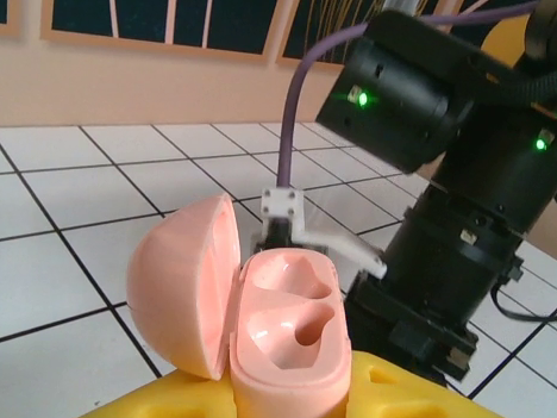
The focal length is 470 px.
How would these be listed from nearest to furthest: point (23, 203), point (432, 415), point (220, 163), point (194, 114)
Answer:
point (432, 415), point (23, 203), point (220, 163), point (194, 114)

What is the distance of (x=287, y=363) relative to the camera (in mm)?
82

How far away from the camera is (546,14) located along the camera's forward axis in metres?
0.21

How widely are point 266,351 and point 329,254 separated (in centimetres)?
41.3

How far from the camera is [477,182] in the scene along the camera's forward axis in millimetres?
227

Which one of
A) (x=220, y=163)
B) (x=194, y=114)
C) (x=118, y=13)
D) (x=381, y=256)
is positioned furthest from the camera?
(x=194, y=114)

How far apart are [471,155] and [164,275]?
0.20 meters

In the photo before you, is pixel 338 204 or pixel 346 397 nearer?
pixel 346 397

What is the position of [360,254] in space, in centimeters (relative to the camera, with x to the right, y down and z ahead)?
(4.3, 2.4, 24.7)

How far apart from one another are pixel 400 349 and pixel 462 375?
0.03m

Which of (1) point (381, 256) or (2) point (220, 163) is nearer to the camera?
(1) point (381, 256)

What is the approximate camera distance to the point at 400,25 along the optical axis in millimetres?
220

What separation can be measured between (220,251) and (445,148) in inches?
6.81

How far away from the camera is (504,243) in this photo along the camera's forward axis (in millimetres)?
228

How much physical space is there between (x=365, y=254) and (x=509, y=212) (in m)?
0.07

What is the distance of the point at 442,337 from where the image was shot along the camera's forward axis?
212 millimetres

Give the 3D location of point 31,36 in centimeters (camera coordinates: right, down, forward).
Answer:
(-25.7, -18.0, 48.6)

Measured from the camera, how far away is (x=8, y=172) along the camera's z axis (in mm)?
444

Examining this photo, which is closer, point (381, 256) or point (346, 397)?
point (346, 397)

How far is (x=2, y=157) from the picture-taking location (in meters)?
0.46

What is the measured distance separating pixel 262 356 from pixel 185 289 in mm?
18

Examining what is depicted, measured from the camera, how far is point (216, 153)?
0.63 m

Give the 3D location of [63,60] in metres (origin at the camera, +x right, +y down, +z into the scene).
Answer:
(-0.239, -0.166, 0.520)
